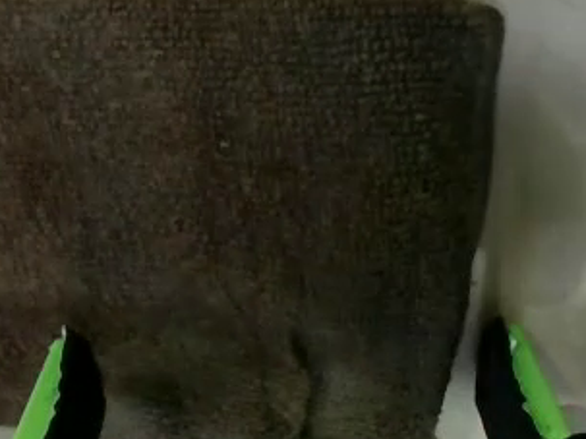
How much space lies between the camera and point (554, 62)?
0.12 metres

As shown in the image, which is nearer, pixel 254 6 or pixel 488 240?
pixel 254 6

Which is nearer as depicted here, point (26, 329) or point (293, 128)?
point (293, 128)

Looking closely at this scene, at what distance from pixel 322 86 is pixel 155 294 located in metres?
0.06

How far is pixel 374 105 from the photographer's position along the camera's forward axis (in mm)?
121

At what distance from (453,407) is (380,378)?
0.03 m

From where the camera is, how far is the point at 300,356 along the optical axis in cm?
14.6

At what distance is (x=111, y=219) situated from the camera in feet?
0.46

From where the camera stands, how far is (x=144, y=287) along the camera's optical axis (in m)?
0.15

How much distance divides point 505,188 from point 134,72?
0.07 m

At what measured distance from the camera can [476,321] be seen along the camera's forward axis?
0.485 feet

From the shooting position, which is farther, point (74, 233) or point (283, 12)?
point (74, 233)

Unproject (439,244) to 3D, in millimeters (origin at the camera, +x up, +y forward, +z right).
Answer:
(-5, 131, 28)

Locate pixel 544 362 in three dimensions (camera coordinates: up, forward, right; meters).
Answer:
(-0.033, 0.150, 0.056)

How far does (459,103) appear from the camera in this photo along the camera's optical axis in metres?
0.12

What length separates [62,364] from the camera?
0.13 metres

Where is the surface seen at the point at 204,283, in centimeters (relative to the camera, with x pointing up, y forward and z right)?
(-1.3, 14.2, -1.8)

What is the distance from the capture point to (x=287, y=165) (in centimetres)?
12.8

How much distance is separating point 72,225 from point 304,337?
5.3 cm

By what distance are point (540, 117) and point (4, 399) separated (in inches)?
5.53

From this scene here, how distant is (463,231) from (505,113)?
24 millimetres
